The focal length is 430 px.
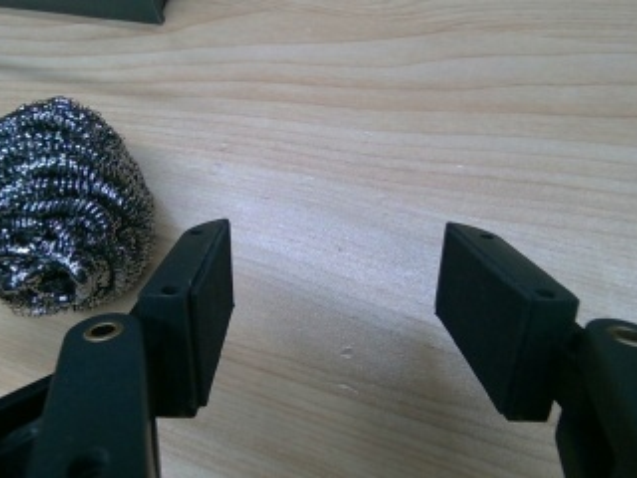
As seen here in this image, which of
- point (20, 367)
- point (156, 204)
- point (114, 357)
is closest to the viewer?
point (114, 357)

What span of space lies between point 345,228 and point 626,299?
0.079 metres

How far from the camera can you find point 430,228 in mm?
134

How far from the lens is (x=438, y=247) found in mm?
131

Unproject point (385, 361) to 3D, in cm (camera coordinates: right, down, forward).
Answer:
(1.8, 3.3, 11.6)

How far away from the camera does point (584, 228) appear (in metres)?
0.129

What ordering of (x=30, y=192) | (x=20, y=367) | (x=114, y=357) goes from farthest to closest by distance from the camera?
(x=20, y=367) → (x=30, y=192) → (x=114, y=357)

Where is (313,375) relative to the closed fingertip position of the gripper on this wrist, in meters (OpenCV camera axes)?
(-0.005, 0.030, 0.003)

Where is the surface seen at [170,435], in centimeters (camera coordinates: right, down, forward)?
(-3.9, 5.2, 11.2)

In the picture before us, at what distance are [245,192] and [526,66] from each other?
113 millimetres

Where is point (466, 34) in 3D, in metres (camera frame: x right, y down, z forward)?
(0.058, -0.081, 0.172)

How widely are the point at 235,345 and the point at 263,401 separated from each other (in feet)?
0.057

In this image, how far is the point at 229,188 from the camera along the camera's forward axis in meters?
0.148

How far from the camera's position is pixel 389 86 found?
163 millimetres

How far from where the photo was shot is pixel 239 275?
132 mm

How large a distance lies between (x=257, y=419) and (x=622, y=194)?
0.411 ft

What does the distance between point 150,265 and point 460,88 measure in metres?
0.125

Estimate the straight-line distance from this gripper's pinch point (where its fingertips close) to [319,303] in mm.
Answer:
18

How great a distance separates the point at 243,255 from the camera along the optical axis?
13.5 cm

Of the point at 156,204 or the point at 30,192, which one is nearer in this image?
the point at 30,192

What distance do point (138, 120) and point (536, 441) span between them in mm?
167

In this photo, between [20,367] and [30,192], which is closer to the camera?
[30,192]

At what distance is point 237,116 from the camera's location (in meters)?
0.163

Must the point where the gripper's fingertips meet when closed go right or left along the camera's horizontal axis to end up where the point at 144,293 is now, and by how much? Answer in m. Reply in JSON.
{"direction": "left", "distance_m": 0.032}

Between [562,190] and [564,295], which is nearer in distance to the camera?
[564,295]

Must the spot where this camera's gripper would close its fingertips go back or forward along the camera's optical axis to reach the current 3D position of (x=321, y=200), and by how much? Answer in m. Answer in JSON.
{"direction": "forward", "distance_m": 0.030}

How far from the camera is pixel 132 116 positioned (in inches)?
6.62
